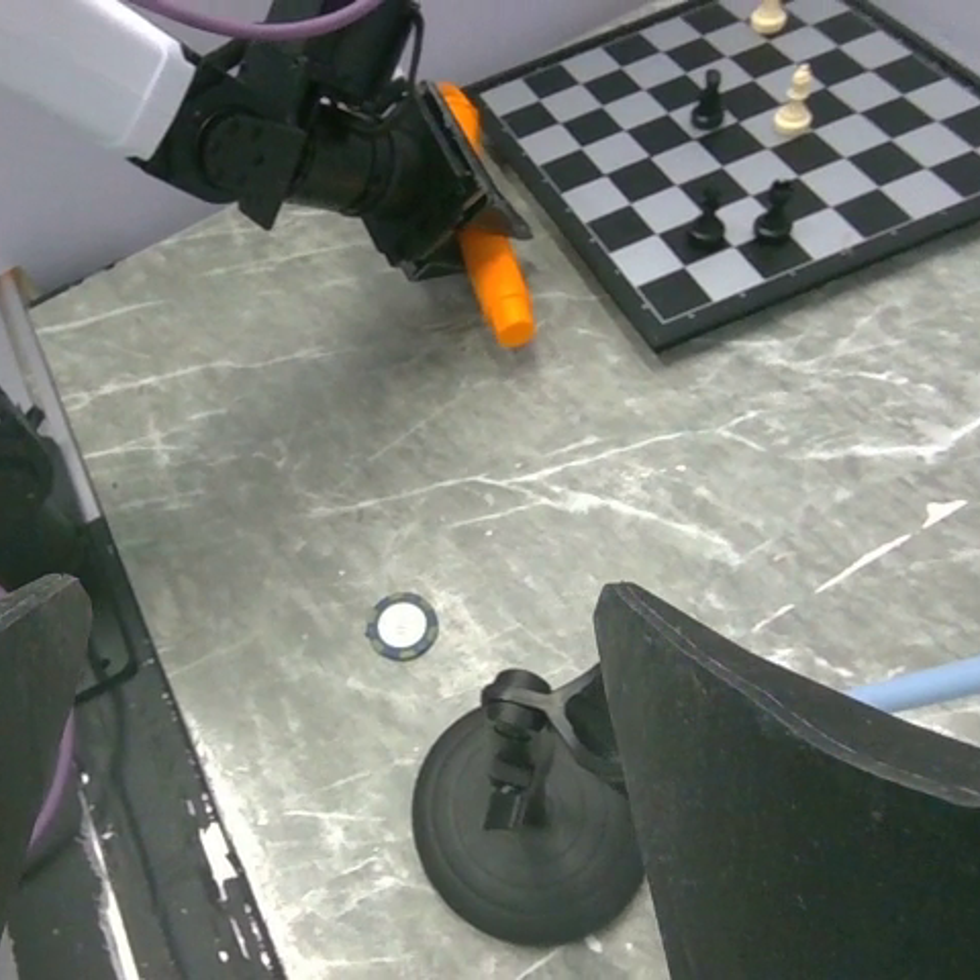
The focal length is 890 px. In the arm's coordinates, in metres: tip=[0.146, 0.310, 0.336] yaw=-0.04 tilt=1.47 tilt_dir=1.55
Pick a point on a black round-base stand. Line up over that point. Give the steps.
Black round-base stand: pixel (535, 878)
Spot straight below the gripper: (499, 908)
Error right in the picture ≈ 0.018 m
Error up in the picture ≈ 0.011 m
Picture right, in the arm's axes = (cos(yaw), sin(yaw)) = (cos(-0.04), sin(-0.04)) = (0.999, -0.040)
Picture up, in the arm's axes = (-sin(yaw), cos(yaw)) = (0.040, 0.999)
Move = error right × picture right + error up × picture up = 0.018 × (0.999, -0.040) + 0.011 × (0.040, 0.999) = (0.018, 0.010) m
Goal = tip + move = (0.146, 0.310) + (0.018, 0.010) = (0.164, 0.320) m
Distance to move = √(0.018² + 0.010²) = 0.021 m
Lined up already (within 0.02 m)? 0.021 ≥ 0.02, so no
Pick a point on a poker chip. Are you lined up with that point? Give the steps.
Poker chip: pixel (405, 617)
Spot straight below the gripper: (499, 908)
Error right in the picture ≈ -0.041 m
Error up in the picture ≈ 0.153 m
Picture right, in the arm's axes = (cos(yaw), sin(yaw)) = (cos(-0.04), sin(-0.04)) = (0.999, -0.040)
Picture up, in the arm's axes = (-sin(yaw), cos(yaw)) = (0.040, 0.999)
Move = error right × picture right + error up × picture up = -0.041 × (0.999, -0.040) + 0.153 × (0.040, 0.999) = (-0.035, 0.154) m
Goal = tip + move = (0.146, 0.310) + (-0.035, 0.154) = (0.111, 0.464) m
Distance to move = √((-0.035)² + 0.154²) = 0.158 m
Lined up (within 0.02 m)? 0.158 ≥ 0.02, so no
